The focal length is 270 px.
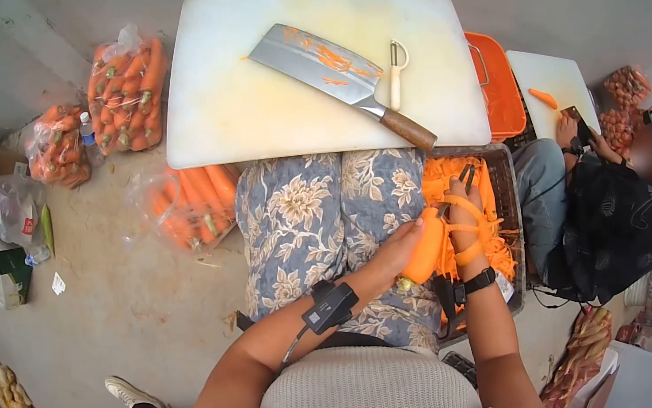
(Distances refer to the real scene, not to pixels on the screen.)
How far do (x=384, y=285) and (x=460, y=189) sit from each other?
189 mm

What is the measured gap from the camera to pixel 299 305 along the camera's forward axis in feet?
1.245

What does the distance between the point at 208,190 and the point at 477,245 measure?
1.943 feet

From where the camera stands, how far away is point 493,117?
66.0cm

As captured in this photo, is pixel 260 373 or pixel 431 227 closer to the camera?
pixel 260 373

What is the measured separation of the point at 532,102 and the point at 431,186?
49.6 centimetres

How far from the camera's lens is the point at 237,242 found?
2.603 ft

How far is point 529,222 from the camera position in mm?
651

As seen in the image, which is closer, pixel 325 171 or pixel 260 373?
pixel 260 373

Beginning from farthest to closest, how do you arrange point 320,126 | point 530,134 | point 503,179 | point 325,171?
1. point 530,134
2. point 503,179
3. point 325,171
4. point 320,126

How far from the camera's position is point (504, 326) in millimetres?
303

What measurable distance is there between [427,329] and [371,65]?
439 millimetres

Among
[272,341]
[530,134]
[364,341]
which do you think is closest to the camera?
[272,341]

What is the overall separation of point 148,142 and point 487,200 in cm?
103.1

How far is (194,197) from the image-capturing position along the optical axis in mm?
634

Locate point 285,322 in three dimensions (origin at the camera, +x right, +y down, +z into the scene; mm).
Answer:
(-57, 163, 346)

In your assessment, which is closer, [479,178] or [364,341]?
[364,341]

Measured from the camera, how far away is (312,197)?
42.3cm

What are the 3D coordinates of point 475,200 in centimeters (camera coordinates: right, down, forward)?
(23.6, -0.5, 38.3)

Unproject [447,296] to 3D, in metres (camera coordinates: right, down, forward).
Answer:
(0.182, 0.140, 0.365)

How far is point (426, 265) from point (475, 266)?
0.261ft

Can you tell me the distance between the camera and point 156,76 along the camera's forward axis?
60.7cm

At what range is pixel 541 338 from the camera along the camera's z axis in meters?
0.947
